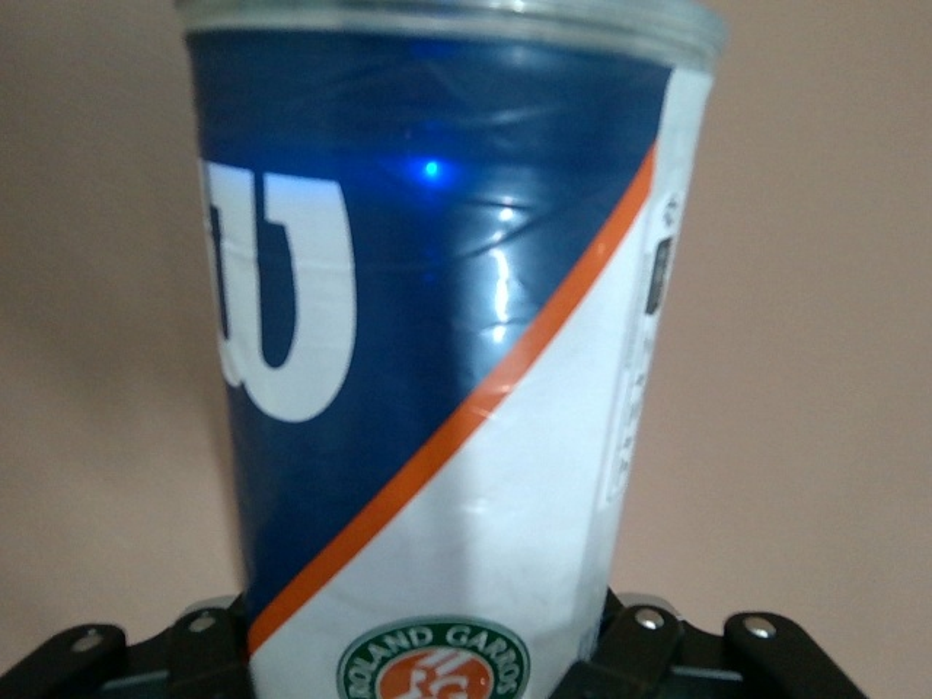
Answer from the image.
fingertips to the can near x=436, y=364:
10 centimetres
